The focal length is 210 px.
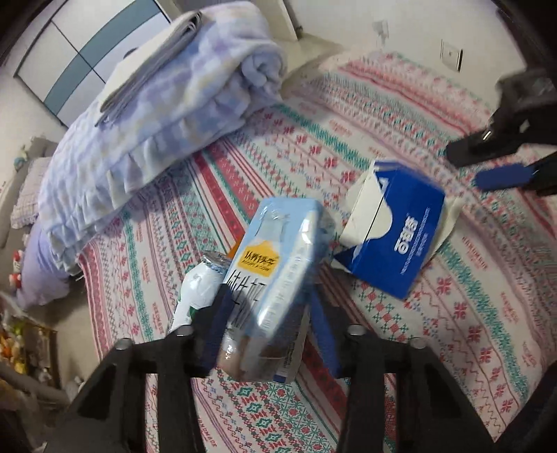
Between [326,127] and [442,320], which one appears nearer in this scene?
[442,320]

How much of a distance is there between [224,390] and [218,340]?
12.1cm

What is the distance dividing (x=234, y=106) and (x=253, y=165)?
92mm

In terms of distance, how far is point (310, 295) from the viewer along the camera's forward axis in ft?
0.37

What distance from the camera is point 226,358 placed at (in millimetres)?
99

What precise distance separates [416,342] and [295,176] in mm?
196

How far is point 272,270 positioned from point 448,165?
0.734 feet

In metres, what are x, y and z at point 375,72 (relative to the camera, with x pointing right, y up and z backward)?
(0.182, 0.288, -0.264)

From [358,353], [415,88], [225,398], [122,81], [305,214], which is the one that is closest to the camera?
[358,353]

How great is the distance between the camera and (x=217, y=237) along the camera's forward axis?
227 millimetres

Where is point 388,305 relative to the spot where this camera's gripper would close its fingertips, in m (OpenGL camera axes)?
(0.092, -0.021, -0.014)

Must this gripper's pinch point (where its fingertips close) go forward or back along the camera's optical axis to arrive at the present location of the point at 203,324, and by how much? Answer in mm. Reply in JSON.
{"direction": "back", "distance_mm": 50}

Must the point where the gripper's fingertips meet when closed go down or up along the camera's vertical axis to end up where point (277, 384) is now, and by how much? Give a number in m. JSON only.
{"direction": "down", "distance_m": 0.089}

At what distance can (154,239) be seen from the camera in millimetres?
262

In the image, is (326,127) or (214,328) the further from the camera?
(326,127)

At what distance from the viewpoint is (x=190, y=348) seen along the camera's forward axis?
0.229 ft

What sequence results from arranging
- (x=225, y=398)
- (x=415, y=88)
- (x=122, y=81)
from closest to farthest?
(x=225, y=398) < (x=122, y=81) < (x=415, y=88)

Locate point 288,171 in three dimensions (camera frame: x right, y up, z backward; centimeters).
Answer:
(1.7, 7.0, -23.2)

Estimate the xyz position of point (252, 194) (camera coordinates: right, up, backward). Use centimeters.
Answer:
(-2.2, 4.5, -23.5)

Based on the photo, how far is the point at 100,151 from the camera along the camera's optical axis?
232 millimetres

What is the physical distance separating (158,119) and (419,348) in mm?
328

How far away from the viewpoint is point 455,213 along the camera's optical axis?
0.15 meters

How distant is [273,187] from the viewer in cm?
22.8

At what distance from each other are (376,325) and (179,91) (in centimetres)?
33.1

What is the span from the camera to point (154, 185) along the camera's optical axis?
30.6 centimetres

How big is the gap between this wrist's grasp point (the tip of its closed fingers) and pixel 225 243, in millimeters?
105

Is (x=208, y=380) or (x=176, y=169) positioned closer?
(x=208, y=380)
